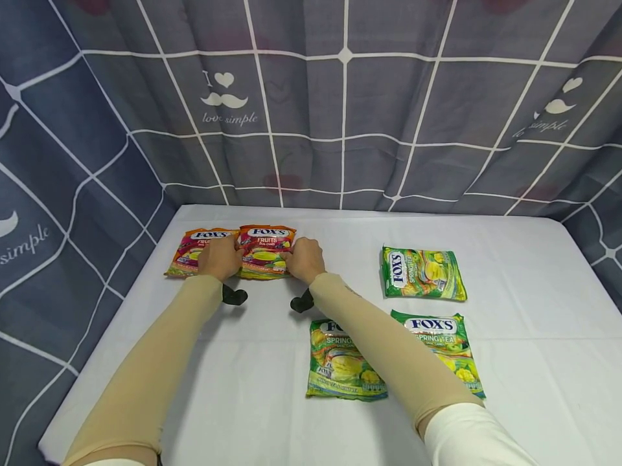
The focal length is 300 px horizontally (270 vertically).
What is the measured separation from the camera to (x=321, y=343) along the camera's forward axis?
1.740ft

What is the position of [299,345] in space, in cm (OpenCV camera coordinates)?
(-2.0, 23.3, 55.9)

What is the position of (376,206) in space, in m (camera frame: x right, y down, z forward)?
(0.174, -0.077, 0.785)

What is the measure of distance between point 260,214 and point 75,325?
0.441 meters

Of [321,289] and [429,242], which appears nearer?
[321,289]

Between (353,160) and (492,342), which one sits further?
(353,160)

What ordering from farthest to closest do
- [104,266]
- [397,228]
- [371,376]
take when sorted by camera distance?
[397,228] > [104,266] > [371,376]

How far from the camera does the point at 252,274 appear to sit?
2.116ft

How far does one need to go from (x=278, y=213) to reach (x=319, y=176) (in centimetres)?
16.6

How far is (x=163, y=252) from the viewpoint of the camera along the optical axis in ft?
2.336

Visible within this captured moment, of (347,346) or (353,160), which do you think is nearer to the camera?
(347,346)

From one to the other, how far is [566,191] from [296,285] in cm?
67.8

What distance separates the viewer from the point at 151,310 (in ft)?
2.043

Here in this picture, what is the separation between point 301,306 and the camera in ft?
1.773

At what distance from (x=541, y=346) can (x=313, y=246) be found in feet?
1.537

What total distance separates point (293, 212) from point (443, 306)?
43.8 centimetres

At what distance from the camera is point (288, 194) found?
2.532 ft

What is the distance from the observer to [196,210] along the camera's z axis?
2.688ft

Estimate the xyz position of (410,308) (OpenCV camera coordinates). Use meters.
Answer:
(0.199, 0.169, 0.592)

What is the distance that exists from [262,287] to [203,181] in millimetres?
336

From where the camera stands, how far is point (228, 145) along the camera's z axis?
0.664 metres

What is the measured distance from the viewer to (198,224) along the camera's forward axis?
0.773 metres

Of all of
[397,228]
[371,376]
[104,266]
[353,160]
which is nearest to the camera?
[371,376]
